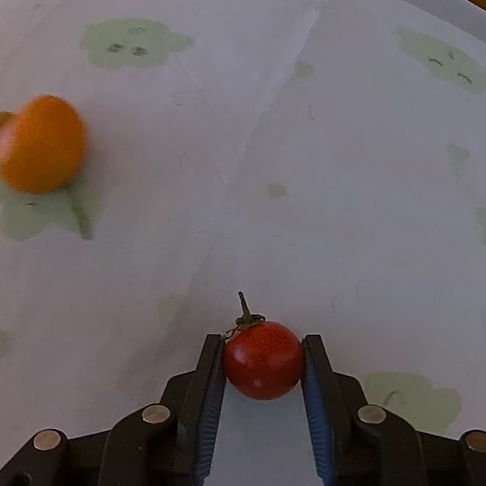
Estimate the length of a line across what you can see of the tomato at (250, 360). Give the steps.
True size ≈ 2.4 cm
Endpoints: (232, 384), (279, 323)
Apparent size = √((279 - 232)² + (384 - 323)²) = 77 px
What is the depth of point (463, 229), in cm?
14.9
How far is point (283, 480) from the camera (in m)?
0.112
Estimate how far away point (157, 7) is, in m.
0.174
